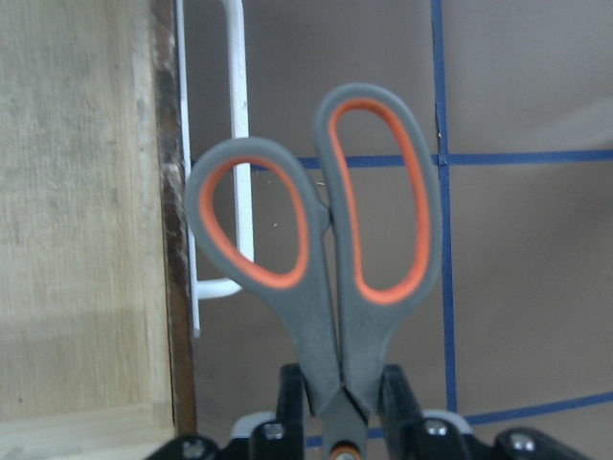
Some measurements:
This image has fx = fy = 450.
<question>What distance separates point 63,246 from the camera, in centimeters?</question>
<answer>24.4</answer>
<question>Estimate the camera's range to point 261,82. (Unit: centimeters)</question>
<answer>36.9</answer>
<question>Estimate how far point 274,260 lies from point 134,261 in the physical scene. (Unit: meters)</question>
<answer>0.143</answer>
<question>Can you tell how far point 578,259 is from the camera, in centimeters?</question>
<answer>42.8</answer>
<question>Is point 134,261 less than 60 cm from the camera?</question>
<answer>Yes</answer>
